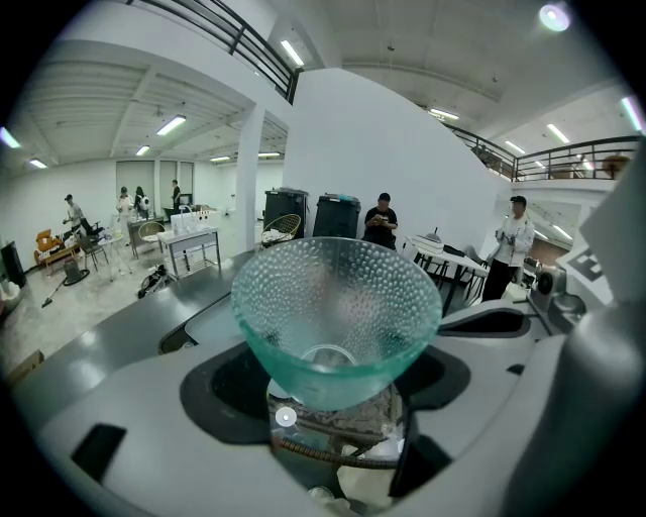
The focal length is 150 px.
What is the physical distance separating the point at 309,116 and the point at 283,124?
0.522 metres

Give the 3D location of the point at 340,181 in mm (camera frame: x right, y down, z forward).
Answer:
(272, -1345, 2497)

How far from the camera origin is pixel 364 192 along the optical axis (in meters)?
2.443

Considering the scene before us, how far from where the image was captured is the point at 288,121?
7.599 ft

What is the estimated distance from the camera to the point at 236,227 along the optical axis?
230.1cm

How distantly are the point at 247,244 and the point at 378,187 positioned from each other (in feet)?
7.800

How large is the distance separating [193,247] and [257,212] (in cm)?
474.8

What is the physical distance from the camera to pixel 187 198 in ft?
15.639

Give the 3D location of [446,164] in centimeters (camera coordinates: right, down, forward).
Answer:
(201.8, -156.4, 189.7)

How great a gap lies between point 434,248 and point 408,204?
1466mm

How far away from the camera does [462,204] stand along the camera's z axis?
2001 mm

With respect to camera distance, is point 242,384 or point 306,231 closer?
point 242,384

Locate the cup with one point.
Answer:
(336, 308)

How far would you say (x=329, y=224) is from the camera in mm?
2024

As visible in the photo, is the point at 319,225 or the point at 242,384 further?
the point at 319,225

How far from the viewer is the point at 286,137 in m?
3.619

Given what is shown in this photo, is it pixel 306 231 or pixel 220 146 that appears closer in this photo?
pixel 306 231

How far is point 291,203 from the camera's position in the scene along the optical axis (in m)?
2.119
